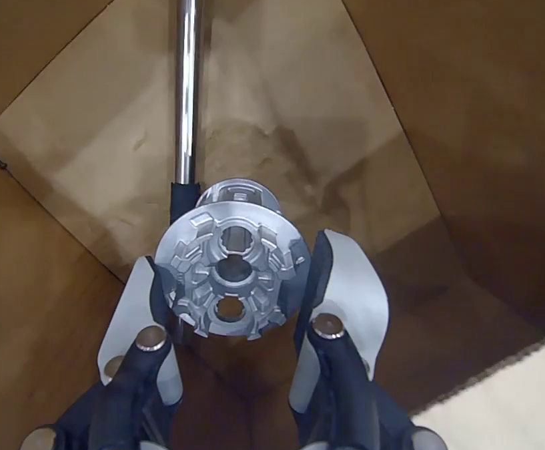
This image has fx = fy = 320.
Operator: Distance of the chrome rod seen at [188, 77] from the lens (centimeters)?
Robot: About 16.6 cm
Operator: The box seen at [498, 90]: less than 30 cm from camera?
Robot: Yes
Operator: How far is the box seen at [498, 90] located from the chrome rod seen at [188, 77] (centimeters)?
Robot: About 13.7 cm
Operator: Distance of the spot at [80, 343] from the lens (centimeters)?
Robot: About 15.8 cm
